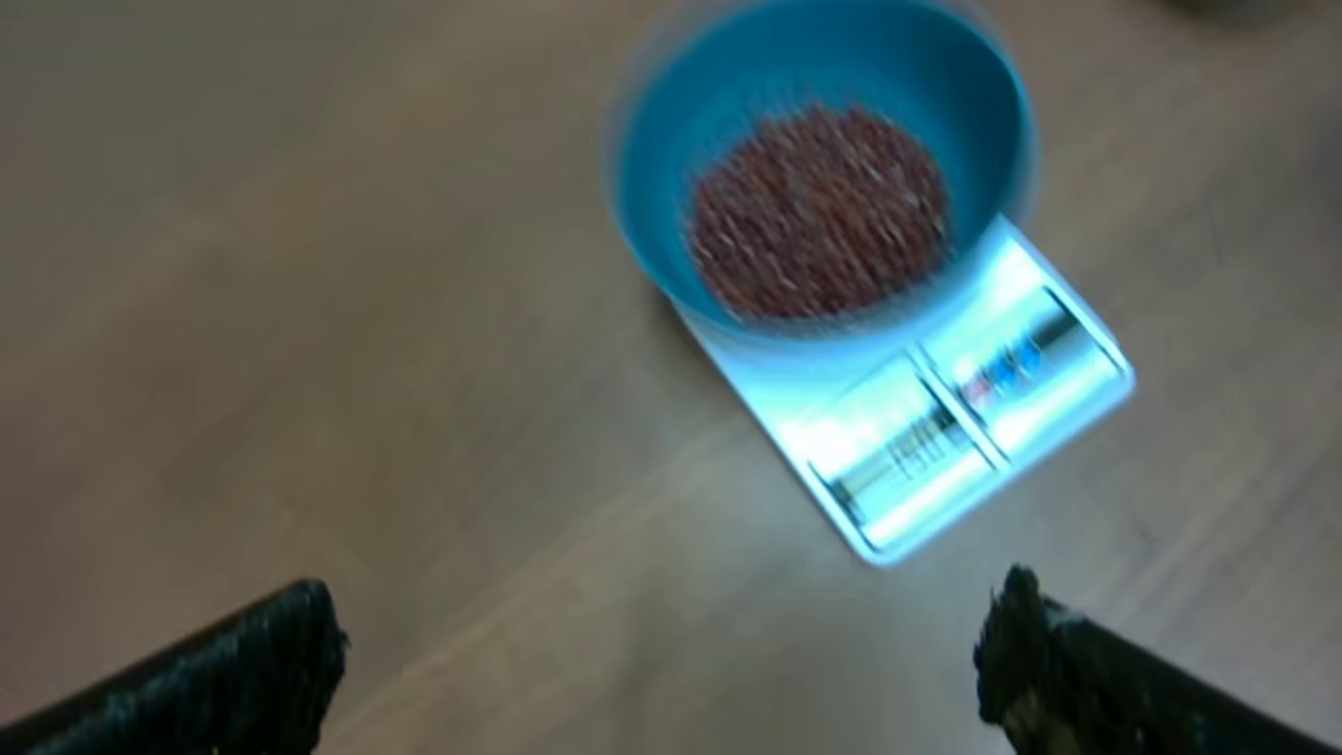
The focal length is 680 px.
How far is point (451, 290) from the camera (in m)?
0.426
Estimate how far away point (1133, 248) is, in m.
0.339
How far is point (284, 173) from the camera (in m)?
0.489
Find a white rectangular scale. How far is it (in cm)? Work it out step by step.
Pixel: (911, 412)
Edge pixels: (779, 443), (1040, 257)
Apparent span = sqrt((1040 - 779)^2 + (443 - 257)^2) = 320 px
True span: about 15.4 cm
Depth = focal length * true span / apparent span = 680 * 15.4 / 320 = 32.7 cm
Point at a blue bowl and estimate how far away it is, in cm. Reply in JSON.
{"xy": [888, 55], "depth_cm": 31.2}
